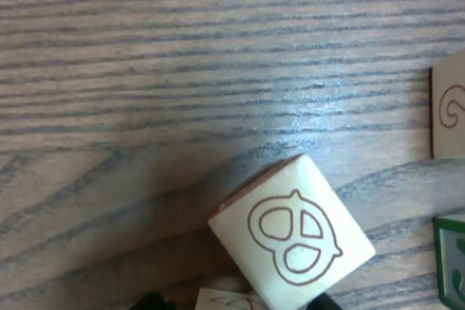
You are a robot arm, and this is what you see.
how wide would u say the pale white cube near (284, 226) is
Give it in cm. 2.9
